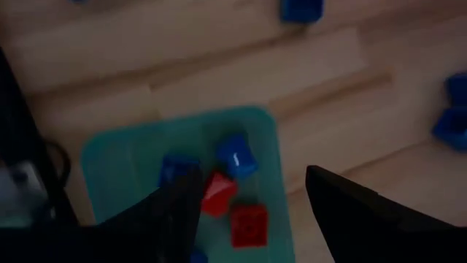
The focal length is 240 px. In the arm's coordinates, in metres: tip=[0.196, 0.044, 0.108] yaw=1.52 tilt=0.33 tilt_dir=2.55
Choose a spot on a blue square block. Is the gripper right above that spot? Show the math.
Blue square block: pixel (456, 82)
Where the gripper would land: (230, 150)
Error right in the picture ≈ 0.233 m
Error up in the picture ≈ 0.060 m
Picture right, in the arm's axes = (cos(yaw), sin(yaw)) = (cos(1.52), sin(1.52)) = (0.051, 0.999)
Picture up, in the arm's axes = (-sin(yaw), cos(yaw)) = (-0.999, 0.051)
Move = error right × picture right + error up × picture up = 0.233 × (0.051, 0.999) + 0.060 × (-0.999, 0.051) = (-0.048, 0.236) m
Target = tip + move = (0.196, 0.044) + (-0.048, 0.236) = (0.148, 0.280) m
Distance to move = √((-0.048)² + 0.236²) = 0.241 m
Lined up (within 0.02 m)? 0.241 ≥ 0.02, so no
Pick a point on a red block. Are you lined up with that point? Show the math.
Red block: pixel (249, 216)
Where the gripper would land: (230, 150)
Error right in the picture ≈ 0.018 m
Error up in the picture ≈ -0.062 m
Picture right, in the arm's axes = (cos(yaw), sin(yaw)) = (cos(1.52), sin(1.52)) = (0.051, 0.999)
Picture up, in the arm's axes = (-sin(yaw), cos(yaw)) = (-0.999, 0.051)
Move = error right × picture right + error up × picture up = 0.018 × (0.051, 0.999) + (-0.062) × (-0.999, 0.051) = (0.063, 0.015) m
Target = tip + move = (0.196, 0.044) + (0.063, 0.015) = (0.259, 0.059) m
Distance to move = √(0.063² + 0.015²) = 0.065 m
Lined up (within 0.02 m)? 0.065 ≥ 0.02, so no
